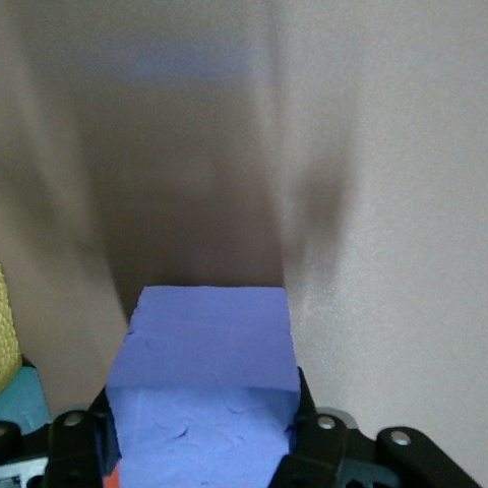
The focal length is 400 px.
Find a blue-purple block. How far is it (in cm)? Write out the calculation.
Pixel: (203, 386)
Opposite edges: (107, 387), (299, 387)
Apparent span = 299 - 107 = 192 px
True span ~ 5.7 cm
Distance from the camera = focal length * true span / apparent span = 400 * 5.7 / 192 = 11.9 cm
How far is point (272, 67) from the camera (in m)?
0.134
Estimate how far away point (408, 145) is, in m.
0.142
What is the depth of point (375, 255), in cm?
16.0
